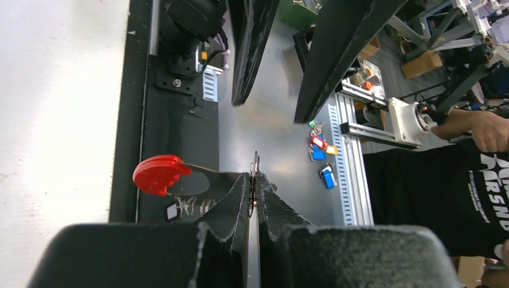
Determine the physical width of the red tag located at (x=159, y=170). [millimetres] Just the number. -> 25
